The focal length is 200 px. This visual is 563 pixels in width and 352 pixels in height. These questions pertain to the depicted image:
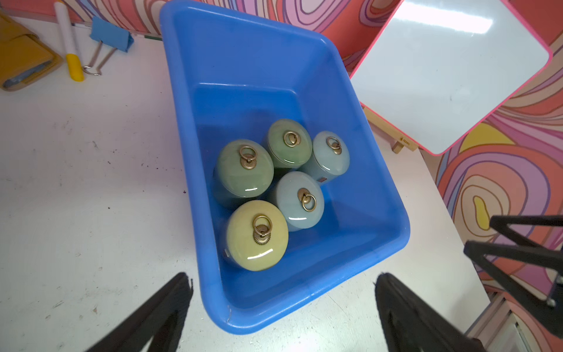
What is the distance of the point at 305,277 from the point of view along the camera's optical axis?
228mm

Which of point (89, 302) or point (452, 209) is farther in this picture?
point (452, 209)

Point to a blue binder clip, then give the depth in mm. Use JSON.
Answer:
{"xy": [111, 38], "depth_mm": 328}

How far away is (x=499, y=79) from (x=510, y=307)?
0.56 metres

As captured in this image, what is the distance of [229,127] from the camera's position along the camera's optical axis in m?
0.38

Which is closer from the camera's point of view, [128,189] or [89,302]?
[89,302]

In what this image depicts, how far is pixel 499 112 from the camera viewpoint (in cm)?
51.8

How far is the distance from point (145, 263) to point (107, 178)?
12.2cm

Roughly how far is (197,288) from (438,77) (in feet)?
2.02

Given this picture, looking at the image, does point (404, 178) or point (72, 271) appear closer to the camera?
point (72, 271)

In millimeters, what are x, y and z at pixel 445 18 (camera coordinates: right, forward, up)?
(325, 390, 288)

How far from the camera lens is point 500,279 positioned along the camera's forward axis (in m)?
0.21

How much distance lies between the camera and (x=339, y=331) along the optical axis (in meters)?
0.33

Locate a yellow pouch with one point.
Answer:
[21, 57]

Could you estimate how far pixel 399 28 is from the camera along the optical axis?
406 mm

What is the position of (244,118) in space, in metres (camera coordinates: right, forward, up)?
(-0.076, 0.397, 0.104)

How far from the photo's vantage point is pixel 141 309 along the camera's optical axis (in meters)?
0.07

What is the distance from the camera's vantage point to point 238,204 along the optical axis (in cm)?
28.3

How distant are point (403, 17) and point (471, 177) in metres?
0.48

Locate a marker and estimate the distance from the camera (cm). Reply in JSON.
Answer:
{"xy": [68, 39], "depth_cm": 29.9}
